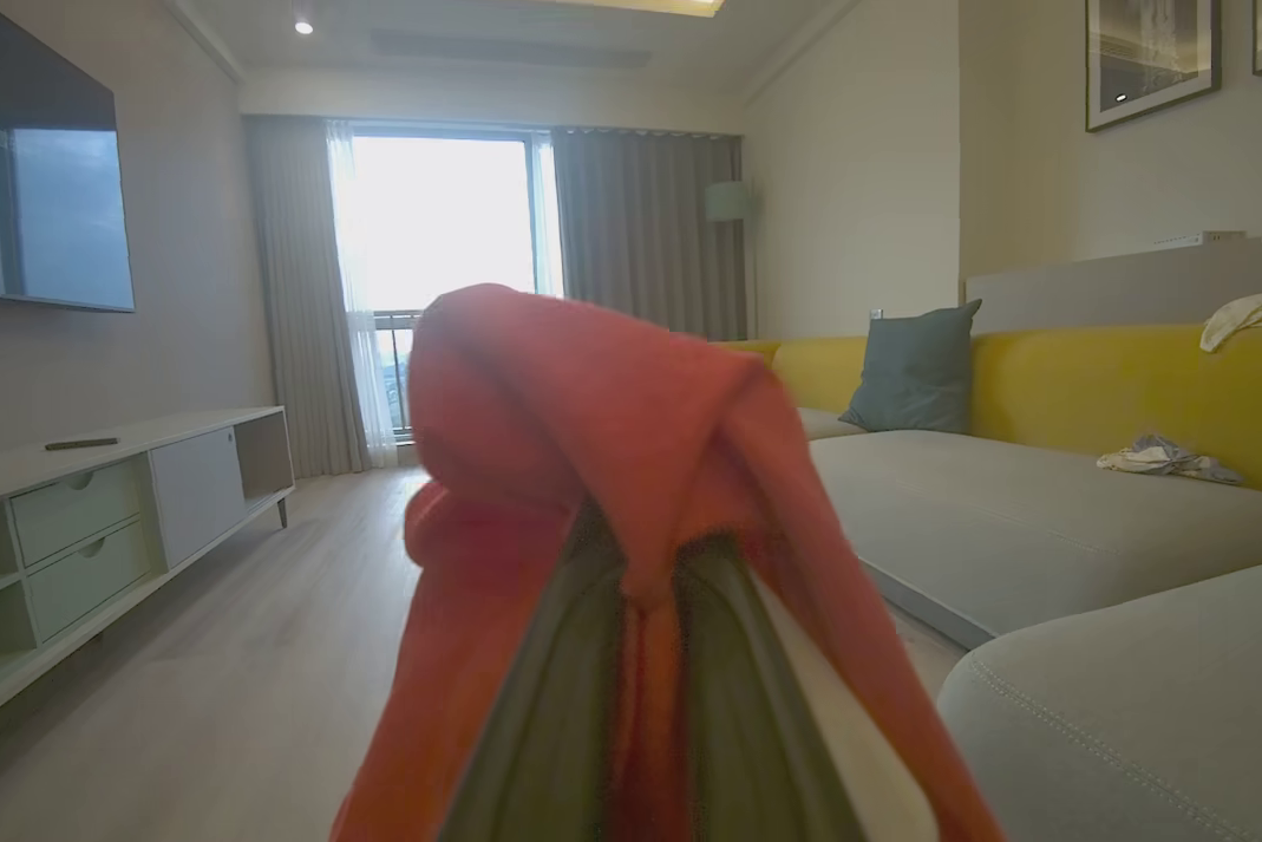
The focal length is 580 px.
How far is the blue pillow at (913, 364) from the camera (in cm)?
200.3
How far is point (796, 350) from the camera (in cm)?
281.0
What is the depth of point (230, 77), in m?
2.80
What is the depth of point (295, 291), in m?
3.08
